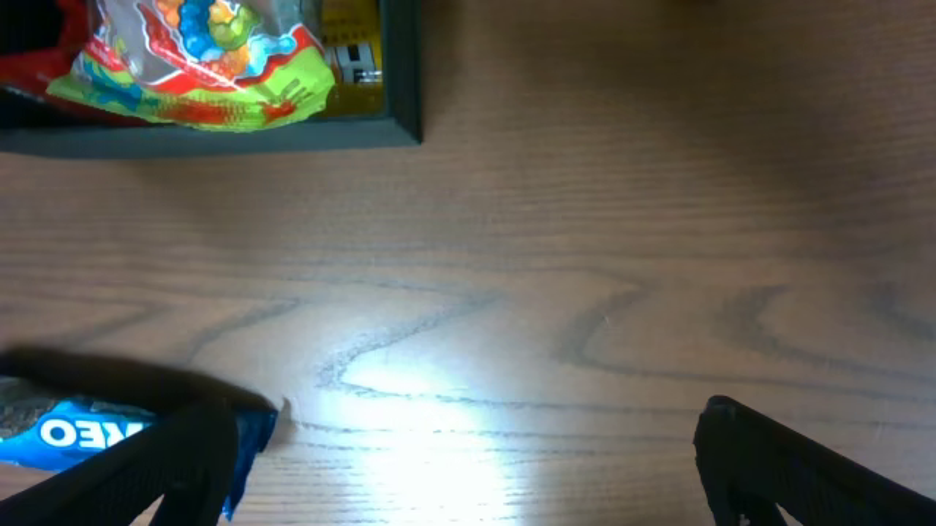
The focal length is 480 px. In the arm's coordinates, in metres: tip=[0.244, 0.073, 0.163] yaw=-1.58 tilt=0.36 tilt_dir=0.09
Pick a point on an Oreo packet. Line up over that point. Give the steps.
Oreo packet: pixel (60, 428)
Where the gripper would land: (476, 301)
Offset right in the picture ≈ -0.218 m
Offset up in the picture ≈ -0.066 m
Picture right, in the arm's axes = (cos(yaw), sin(yaw)) = (cos(-1.58), sin(-1.58)) = (-0.009, -1.000)
Picture up, in the arm's axes = (-sin(yaw), cos(yaw)) = (1.000, -0.009)
Move = offset right × picture right + offset up × picture up = -0.218 × (-0.009, -1.000) + (-0.066) × (1.000, -0.009) = (-0.064, 0.219) m
Goal = tip + move = (0.244, 0.073) + (-0.064, 0.219) = (0.180, 0.292) m
Distance to move = √((-0.064)² + 0.219²) = 0.228 m
Lined up before moving (within 0.02 m)? 0.228 ≥ 0.02, so no
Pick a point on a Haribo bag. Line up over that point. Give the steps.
Haribo bag: pixel (209, 65)
Where the gripper would land: (476, 301)
Offset right in the picture ≈ -0.096 m
Offset up in the picture ≈ 0.099 m
Picture right, in the arm's axes = (cos(yaw), sin(yaw)) = (cos(-1.58), sin(-1.58)) = (-0.009, -1.000)
Picture up, in the arm's axes = (-sin(yaw), cos(yaw)) = (1.000, -0.009)
Move = offset right × picture right + offset up × picture up = -0.096 × (-0.009, -1.000) + 0.099 × (1.000, -0.009) = (0.100, 0.095) m
Goal = tip + move = (0.244, 0.073) + (0.100, 0.095) = (0.344, 0.168) m
Distance to move = √(0.100² + 0.095²) = 0.138 m
Lined up before moving (within 0.02 m)? 0.138 ≥ 0.02, so no
